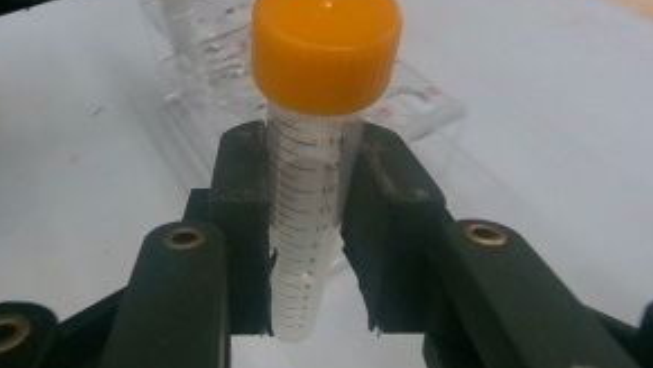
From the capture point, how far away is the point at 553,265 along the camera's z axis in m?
0.238

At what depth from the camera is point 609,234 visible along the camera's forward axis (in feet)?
0.820

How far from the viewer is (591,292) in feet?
0.754

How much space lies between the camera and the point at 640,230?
253 mm

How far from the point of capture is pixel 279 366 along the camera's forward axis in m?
0.200

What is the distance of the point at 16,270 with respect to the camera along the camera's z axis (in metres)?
0.219

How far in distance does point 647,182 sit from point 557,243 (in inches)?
2.70

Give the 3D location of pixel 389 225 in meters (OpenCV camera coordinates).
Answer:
(0.009, 0.006, 0.076)

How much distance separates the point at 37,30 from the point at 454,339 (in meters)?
0.384

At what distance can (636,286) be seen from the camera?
233 millimetres

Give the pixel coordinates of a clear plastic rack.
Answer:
[212,19]

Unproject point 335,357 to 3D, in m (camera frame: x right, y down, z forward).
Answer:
(0.003, 0.071, 0.204)

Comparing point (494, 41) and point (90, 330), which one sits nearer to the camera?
point (90, 330)

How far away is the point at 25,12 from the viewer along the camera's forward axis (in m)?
0.355

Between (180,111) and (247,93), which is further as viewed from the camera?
(180,111)

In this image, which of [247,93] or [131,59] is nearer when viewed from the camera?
[247,93]

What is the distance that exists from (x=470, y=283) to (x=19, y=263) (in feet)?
0.751

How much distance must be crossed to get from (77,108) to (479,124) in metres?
0.245
